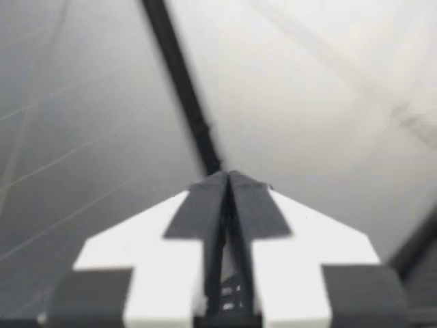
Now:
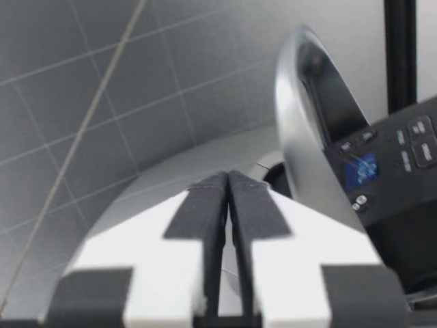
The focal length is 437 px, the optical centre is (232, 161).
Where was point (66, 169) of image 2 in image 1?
out of view
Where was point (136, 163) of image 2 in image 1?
out of view
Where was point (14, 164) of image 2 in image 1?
out of view
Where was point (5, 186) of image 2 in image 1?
out of view
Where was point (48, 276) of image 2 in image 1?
out of view
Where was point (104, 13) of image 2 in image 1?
out of view
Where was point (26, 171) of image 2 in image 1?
out of view
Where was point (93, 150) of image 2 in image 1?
out of view
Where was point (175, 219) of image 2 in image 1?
on the gripper
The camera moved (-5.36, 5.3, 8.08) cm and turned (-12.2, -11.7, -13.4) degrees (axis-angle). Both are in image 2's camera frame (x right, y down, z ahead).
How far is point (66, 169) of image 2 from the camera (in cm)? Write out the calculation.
Match in image 1: out of view, so can't triangulate
Depth ≈ 31.7 cm
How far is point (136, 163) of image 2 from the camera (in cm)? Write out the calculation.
Match in image 1: out of view, so can't triangulate
Depth ≈ 33.7 cm
